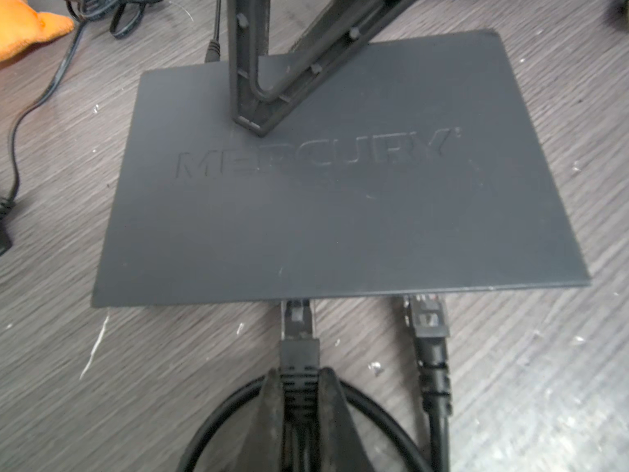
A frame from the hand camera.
[request] From this vantage point, how far off is the plug at <297, 323> in millimeters?
[reply] 92 millimeters
[request] please estimate depth for the switch at <320, 216>
In millimeters, please.
[reply] 102 millimeters
[request] What is the distance between the camera and the surface at <344, 280> in millimeters?
[reply] 93 millimeters
[request] Work out how far the surface at <336, 377> is from the camera's viewpoint. In millimeters, please.
[reply] 89 millimeters
[request] i need the depth for the surface at <15, 354>
In millimeters, please.
[reply] 111 millimeters
[request] If you stretched a string from the switch at <320, 216> straight to the surface at <336, 377>, how long would it be in millimeters?
[reply] 51 millimeters
